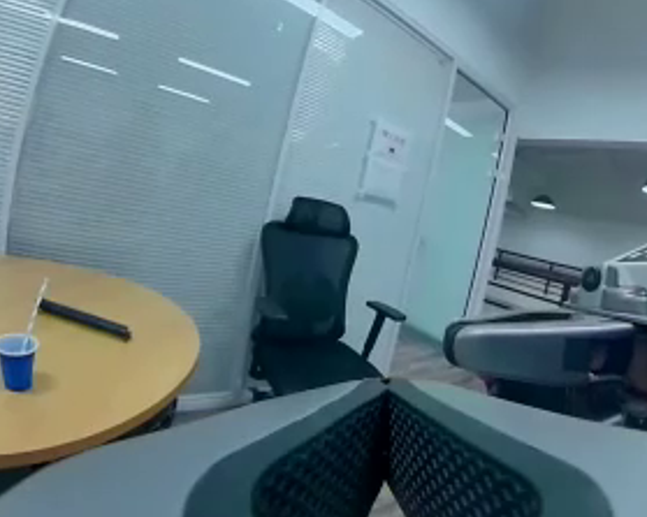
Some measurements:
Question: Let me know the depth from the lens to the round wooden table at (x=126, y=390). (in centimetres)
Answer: 62.8

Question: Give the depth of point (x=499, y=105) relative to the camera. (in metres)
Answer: 2.588

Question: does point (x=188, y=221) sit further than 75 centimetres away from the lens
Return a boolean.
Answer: True

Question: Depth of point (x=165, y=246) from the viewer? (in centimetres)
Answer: 151.5

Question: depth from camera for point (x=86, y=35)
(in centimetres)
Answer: 109.6

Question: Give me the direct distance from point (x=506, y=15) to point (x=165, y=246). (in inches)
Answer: 125.2

